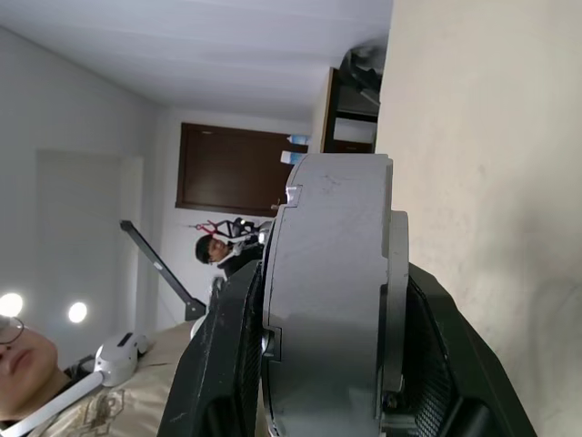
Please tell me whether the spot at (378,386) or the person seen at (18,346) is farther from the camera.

person seen at (18,346)

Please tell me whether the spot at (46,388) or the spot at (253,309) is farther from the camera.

spot at (46,388)

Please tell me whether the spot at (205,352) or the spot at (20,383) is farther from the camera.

spot at (20,383)

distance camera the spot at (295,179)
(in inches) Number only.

3.6

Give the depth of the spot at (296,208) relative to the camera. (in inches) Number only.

3.3

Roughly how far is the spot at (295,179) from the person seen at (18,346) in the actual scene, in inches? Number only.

27.7

